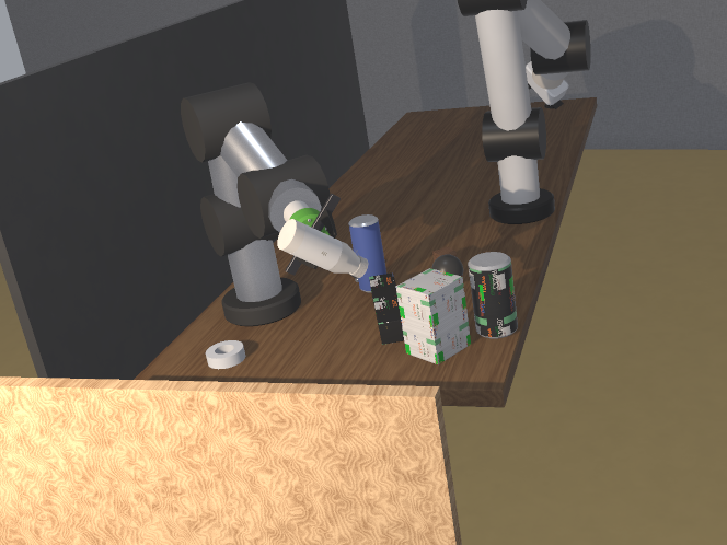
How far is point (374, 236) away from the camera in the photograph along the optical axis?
160.0cm

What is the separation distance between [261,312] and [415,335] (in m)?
0.327

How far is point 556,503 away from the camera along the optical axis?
1977 mm

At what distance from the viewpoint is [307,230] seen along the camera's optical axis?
48.77 inches

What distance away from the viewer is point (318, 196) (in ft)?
4.682

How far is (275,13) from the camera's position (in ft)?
7.725

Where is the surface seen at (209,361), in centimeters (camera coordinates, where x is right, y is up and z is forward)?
(-24.7, -14.3, 146.1)

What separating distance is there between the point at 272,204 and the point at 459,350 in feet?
1.192

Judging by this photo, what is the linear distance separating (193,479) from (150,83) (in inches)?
39.65

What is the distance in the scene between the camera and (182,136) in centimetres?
191.1

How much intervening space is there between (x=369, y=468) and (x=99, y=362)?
2.741 ft

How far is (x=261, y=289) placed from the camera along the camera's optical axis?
1.588 m

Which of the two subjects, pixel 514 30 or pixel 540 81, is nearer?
pixel 514 30

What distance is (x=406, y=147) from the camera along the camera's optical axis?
253.1 centimetres

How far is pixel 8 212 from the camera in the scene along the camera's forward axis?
1.421m

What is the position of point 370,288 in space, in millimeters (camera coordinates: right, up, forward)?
(13, -29, 1632)

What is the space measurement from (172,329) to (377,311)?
22.49 inches

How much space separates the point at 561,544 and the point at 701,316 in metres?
1.072

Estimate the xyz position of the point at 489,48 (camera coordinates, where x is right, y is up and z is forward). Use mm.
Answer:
(238, 421, 1689)
